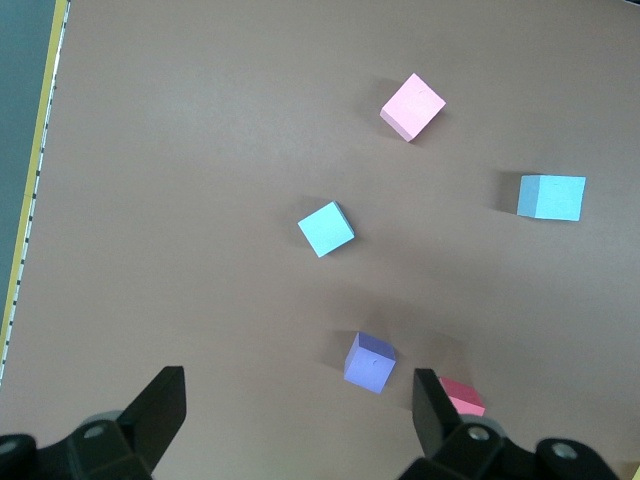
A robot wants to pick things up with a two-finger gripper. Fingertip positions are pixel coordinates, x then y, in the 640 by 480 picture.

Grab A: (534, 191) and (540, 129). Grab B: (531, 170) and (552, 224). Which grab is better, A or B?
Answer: B

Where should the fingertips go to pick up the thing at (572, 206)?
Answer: [[544, 227], [546, 165]]

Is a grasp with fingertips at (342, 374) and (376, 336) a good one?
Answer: Yes

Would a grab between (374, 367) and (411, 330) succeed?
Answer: No

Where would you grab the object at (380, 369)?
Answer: [[342, 366], [397, 355]]

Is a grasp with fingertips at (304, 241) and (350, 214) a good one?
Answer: Yes

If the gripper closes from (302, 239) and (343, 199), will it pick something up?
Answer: Yes

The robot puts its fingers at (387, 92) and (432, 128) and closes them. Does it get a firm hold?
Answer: Yes

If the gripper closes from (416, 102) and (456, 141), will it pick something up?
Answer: No

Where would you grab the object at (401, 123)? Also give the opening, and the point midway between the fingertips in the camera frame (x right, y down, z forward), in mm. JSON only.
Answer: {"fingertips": [[389, 91], [430, 129]], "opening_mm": 81, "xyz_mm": [126, -192, 555]}

